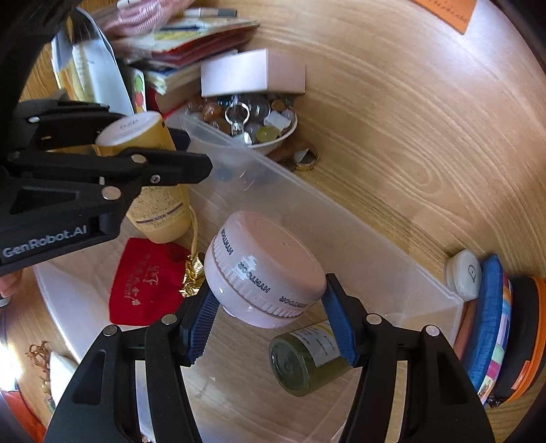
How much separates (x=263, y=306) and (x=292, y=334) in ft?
0.13

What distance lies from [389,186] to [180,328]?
9.13 inches

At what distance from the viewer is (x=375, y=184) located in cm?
21.5

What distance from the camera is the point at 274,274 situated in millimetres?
79

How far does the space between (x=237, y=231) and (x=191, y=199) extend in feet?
0.40

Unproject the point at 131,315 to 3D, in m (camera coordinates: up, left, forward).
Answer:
(-0.063, 0.097, 0.115)

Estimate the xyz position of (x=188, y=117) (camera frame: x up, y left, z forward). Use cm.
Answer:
(8.5, 6.3, 13.9)

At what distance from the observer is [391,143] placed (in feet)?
0.56

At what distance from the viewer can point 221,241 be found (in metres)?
0.09

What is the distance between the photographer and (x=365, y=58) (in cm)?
12.4

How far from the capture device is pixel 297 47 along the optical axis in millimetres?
146

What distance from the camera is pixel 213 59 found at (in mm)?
142

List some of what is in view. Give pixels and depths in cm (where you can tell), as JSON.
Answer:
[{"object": "red pouch", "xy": [143, 283], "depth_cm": 12.4}, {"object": "green glass jar", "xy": [303, 361]}, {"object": "clear plastic storage bin", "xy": [392, 246]}, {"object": "squat pink round jar", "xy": [263, 269], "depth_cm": 7.9}]

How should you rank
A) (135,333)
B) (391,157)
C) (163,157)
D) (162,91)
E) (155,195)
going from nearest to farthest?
(135,333), (163,157), (155,195), (162,91), (391,157)

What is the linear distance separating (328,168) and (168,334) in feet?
0.74

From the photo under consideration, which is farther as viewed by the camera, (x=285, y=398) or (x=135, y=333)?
(x=285, y=398)

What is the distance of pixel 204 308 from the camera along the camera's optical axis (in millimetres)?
85

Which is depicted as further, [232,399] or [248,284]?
[232,399]
